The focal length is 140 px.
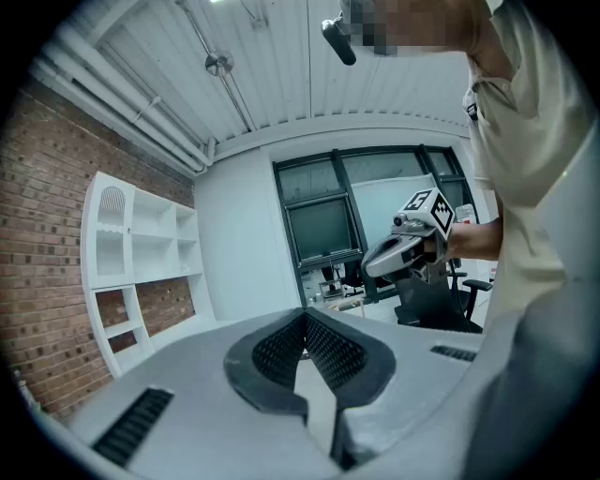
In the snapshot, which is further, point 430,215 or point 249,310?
point 249,310

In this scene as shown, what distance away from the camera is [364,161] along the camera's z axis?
2089 millimetres

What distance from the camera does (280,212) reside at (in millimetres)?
1730

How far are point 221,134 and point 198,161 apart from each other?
529 millimetres

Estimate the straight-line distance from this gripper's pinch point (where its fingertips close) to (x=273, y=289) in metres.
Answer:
1.553

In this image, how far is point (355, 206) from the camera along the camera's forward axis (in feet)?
6.232

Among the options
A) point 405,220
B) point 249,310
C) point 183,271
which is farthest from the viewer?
point 249,310

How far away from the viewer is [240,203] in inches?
65.13

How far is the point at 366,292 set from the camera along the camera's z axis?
1.923 m

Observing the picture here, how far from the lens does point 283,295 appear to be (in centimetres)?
153.2

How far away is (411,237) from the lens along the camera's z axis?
205 mm

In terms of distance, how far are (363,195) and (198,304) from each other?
255.2cm

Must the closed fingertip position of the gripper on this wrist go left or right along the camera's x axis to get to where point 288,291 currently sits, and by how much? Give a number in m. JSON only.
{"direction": "left", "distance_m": 0.163}

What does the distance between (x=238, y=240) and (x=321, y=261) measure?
106.9cm

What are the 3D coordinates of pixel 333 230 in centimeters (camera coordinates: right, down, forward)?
(44.5, -13.9, 199.1)

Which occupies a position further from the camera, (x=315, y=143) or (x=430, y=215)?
(x=315, y=143)

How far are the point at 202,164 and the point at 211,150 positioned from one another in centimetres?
23.9

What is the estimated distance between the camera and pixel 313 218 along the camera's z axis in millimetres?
2002

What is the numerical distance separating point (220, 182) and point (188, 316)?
170.4cm

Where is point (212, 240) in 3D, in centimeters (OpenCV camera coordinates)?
(-113.0, 0.8, 161.5)

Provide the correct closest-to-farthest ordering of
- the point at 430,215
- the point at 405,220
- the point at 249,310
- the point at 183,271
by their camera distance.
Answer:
the point at 430,215, the point at 405,220, the point at 183,271, the point at 249,310

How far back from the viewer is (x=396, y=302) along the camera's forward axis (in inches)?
66.06

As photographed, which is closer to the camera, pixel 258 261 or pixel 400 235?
pixel 400 235

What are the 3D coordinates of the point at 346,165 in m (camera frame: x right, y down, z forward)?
(0.714, -1.203, 2.080)

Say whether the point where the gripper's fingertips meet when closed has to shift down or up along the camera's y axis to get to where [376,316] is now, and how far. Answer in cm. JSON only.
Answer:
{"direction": "down", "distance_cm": 86.7}

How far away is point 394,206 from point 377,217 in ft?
1.246

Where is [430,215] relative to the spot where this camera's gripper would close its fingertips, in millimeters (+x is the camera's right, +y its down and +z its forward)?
(194, -92, 66)
